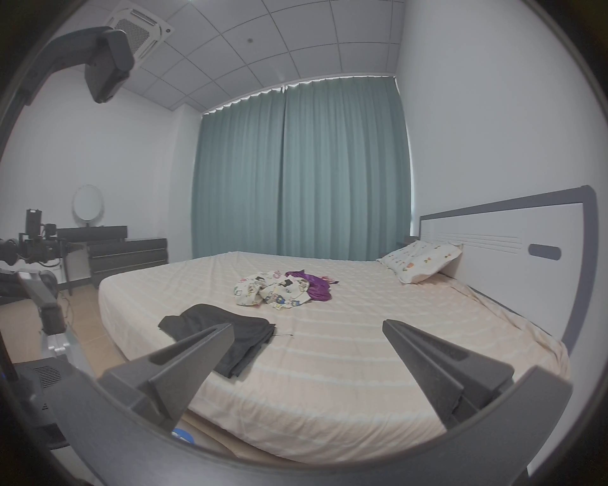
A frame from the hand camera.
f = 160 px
<question>I need the actual distance from point (x=261, y=269) to point (x=221, y=213), not the on-screen one. Answer in millimetres. Use a full sentence.</question>
<answer>A straight line from point (x=261, y=269) to point (x=221, y=213) would be 1667 millimeters long.</answer>
<question>So how far away from us is point (x=261, y=269) in this picture in millimetres? Use a full sentence.</question>
<answer>Seen from the camera, point (x=261, y=269) lies at a depth of 1130 millimeters.</answer>
<question>Point (x=317, y=324) and point (x=325, y=373): which of them is farther from the lens? Use a full sentence.</question>
<answer>Between point (x=317, y=324) and point (x=325, y=373), the greater distance from the camera belongs to point (x=317, y=324).</answer>
